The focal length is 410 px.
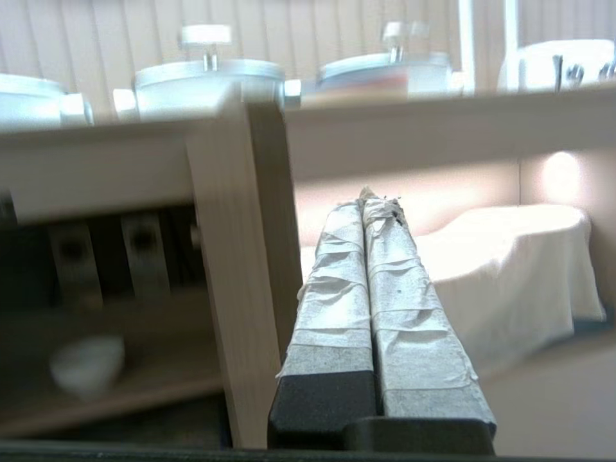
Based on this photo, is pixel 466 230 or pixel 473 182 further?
pixel 473 182

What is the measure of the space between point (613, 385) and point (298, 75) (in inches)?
40.40

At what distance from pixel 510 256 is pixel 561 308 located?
0.497ft

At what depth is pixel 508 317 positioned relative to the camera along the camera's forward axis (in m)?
0.78

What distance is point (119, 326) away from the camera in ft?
3.08

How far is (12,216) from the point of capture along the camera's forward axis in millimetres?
527

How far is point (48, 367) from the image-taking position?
2.780ft

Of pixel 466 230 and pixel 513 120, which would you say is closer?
pixel 513 120

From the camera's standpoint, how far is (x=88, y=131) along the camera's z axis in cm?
52.4

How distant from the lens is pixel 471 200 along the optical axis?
1.01m

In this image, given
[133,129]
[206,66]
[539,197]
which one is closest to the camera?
[133,129]

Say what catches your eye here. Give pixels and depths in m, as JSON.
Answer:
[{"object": "bowl", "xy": [87, 366], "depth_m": 0.769}]

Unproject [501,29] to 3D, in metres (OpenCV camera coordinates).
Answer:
(0.574, -0.594, 1.181)

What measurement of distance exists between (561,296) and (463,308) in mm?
217

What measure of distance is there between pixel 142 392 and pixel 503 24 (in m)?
1.32

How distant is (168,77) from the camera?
743 mm

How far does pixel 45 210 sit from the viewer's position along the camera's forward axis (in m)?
0.53

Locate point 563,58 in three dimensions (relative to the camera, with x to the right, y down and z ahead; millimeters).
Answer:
(735, -495, 1137)
